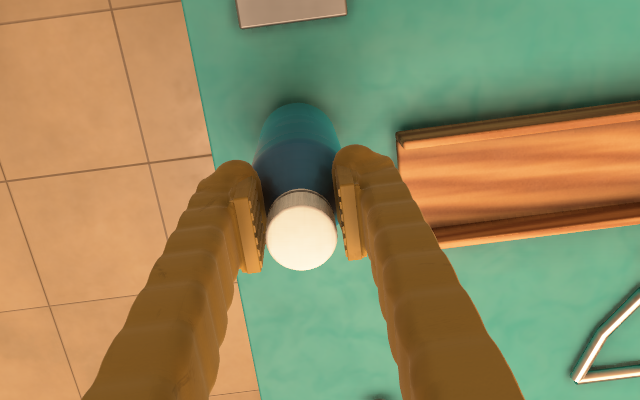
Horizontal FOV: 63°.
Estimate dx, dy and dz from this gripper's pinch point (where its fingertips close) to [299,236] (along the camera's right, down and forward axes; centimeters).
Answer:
(0.1, 1.4, -3.5)

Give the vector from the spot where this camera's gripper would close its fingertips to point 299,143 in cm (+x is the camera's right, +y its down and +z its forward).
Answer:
(0.0, -2.6, 0.8)

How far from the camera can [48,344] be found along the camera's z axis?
1291 mm

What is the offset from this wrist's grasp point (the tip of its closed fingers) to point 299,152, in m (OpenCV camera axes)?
(0.000, -0.022, 0.003)

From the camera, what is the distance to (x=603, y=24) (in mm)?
344

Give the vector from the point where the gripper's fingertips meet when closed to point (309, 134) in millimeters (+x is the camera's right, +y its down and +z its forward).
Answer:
(4, -32, 23)

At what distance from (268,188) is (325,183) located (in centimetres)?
2.6

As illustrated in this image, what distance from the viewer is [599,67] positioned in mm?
354

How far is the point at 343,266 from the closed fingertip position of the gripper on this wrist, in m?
0.175

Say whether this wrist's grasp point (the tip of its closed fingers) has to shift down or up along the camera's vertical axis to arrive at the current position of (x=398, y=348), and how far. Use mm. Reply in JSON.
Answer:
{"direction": "down", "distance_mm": 33}

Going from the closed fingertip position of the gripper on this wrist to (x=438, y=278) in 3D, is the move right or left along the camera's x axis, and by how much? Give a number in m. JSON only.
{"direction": "right", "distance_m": 0.038}

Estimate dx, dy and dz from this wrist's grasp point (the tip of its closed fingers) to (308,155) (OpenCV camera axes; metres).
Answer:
(0.004, -0.020, 0.003)

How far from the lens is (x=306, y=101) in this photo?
1.165 ft

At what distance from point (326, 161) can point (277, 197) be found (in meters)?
0.031

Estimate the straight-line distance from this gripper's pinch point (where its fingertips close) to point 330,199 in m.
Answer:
0.015

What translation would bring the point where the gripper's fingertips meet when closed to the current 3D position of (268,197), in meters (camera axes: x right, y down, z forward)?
(-0.014, -0.001, -0.004)

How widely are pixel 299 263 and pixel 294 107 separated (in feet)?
0.498

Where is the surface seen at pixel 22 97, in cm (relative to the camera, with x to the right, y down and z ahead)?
(-62.4, -21.5, 108.8)

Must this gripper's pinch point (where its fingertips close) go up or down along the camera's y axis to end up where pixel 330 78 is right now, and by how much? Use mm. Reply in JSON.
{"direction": "up", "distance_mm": 82}

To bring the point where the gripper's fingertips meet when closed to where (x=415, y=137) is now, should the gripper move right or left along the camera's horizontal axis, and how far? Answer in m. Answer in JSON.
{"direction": "right", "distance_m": 0.072}
